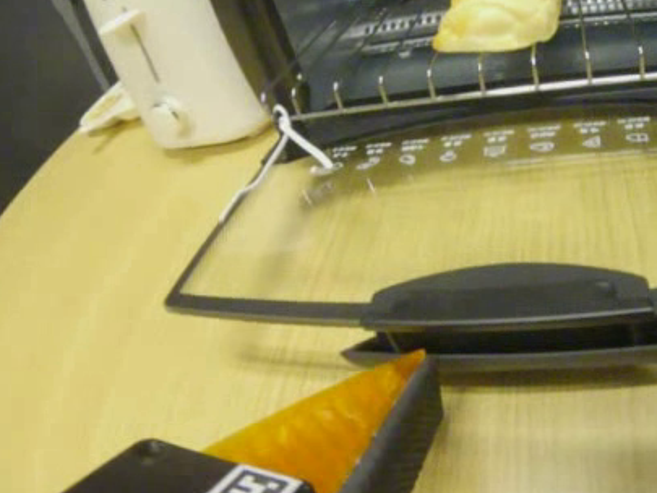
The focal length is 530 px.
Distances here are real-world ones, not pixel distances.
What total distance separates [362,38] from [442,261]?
182mm

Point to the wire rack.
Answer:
(638, 38)

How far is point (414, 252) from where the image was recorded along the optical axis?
218 mm

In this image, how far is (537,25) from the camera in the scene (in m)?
0.167

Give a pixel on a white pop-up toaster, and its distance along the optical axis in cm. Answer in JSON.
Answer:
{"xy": [171, 41], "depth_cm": 29.6}

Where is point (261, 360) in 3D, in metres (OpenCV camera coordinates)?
(-0.030, 0.051, 0.209)

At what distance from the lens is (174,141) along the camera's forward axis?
363mm

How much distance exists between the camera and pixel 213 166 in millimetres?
353

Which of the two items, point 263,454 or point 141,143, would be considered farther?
point 141,143

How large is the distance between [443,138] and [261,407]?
0.587 ft

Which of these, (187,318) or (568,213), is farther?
(187,318)

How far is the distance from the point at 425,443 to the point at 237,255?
6.09 inches

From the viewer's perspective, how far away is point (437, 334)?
142mm

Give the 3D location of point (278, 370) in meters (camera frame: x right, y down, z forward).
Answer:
(-0.023, 0.053, 0.201)

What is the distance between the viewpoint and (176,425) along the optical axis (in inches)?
7.90

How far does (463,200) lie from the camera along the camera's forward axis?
9.07 inches

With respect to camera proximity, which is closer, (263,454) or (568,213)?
(263,454)

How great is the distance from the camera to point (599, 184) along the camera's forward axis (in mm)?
204

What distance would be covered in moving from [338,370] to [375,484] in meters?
0.089
